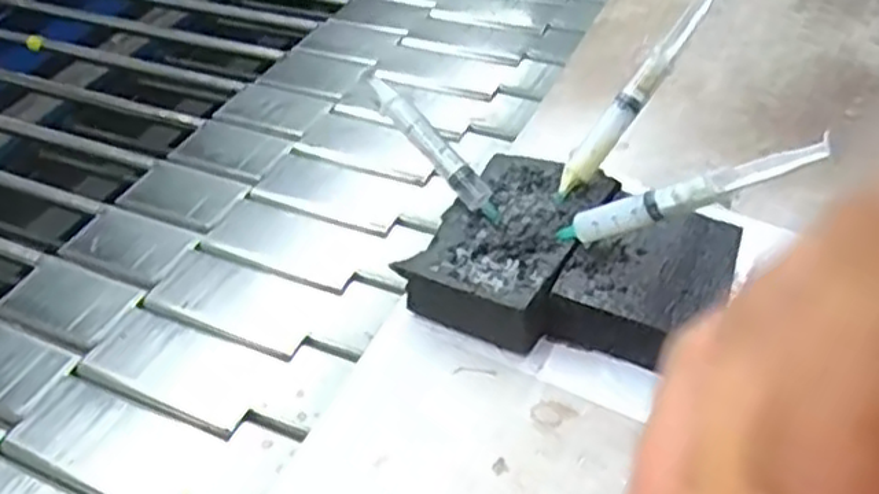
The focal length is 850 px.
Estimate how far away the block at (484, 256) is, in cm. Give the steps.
Edges: (549, 160), (457, 330)
Real size ~ 11.1 cm
Size in pixels = sqrt((549 - 457)**2 + (330 - 160)**2) = 193 px
Distance from the camera = focal length * real size / size in pixels = 850 * 11.1 / 193 = 48.9 cm
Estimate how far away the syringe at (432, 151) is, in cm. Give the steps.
Edges: (365, 71), (499, 220)
Real size ~ 11.8 cm
Size in pixels = sqrt((499 - 365)**2 + (220 - 71)**2) = 200 px
Distance from the camera = focal length * real size / size in pixels = 850 * 11.8 / 200 = 50.1 cm
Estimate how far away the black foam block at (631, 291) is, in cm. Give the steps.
Edges: (551, 291), (729, 290)
Real size ~ 9.7 cm
Size in pixels = sqrt((729 - 551)**2 + (291 - 290)**2) = 178 px
Distance from the camera = focal length * real size / size in pixels = 850 * 9.7 / 178 = 46.3 cm
